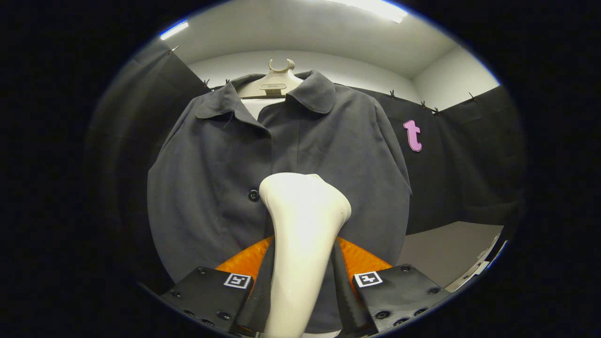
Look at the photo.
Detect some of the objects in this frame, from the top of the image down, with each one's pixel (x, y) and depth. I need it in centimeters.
- beige clothes hanger: [276, 83], 24.8 cm
- dark gray jacket: [204, 209], 19.3 cm

